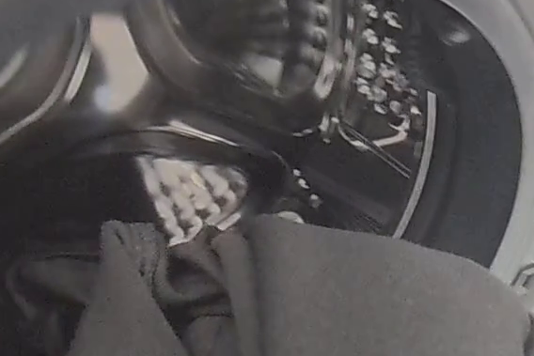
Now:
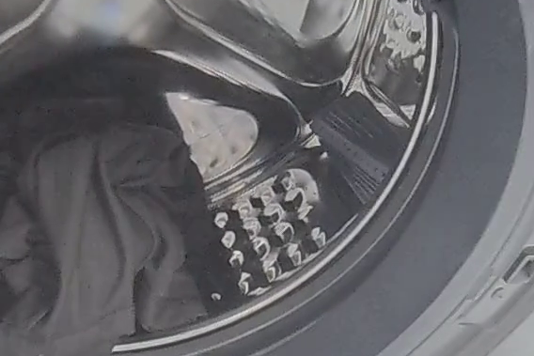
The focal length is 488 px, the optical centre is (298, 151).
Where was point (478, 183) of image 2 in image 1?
[484, 225]
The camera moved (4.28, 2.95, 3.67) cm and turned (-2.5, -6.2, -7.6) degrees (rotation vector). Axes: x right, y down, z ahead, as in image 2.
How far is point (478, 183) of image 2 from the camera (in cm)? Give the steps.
Match in image 1: (484, 225)
Lens distortion: too large to triangulate
Estimated depth ~ 20.3 cm
